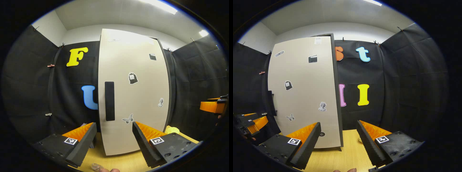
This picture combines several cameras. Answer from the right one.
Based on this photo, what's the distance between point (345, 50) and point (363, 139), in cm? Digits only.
94.2
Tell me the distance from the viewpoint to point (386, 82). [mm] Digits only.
849
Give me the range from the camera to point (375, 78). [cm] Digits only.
88.3
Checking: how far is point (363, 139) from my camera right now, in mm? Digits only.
89
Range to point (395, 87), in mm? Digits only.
714
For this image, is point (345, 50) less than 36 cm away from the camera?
no
